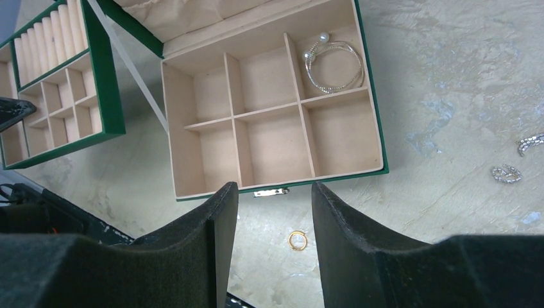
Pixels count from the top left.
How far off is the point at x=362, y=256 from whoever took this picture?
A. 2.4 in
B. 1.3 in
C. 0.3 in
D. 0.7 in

A

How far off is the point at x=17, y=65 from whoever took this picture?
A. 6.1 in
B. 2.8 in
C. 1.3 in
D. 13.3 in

D

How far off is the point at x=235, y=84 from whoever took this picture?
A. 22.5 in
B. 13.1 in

B

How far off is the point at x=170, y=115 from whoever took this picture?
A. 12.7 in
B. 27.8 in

A

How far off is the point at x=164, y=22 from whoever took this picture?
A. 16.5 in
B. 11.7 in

B

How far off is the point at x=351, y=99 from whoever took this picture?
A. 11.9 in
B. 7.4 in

A

